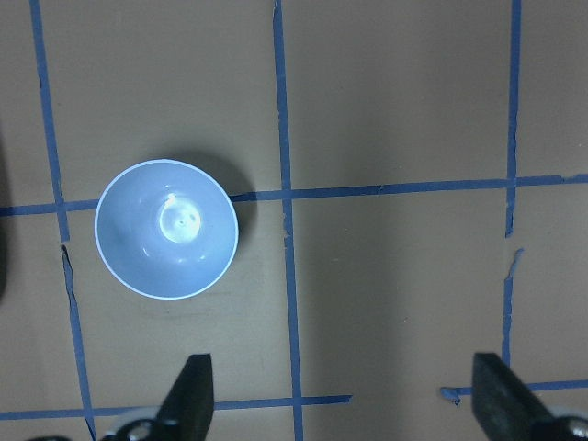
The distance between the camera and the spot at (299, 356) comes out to 48.8 centimeters.
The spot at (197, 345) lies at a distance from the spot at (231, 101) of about 27.4 centimeters.
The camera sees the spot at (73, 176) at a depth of 45.5 centimeters.
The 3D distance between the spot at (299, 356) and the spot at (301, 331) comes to 3.0 centimeters.
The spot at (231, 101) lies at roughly 44.3 centimeters from the camera.
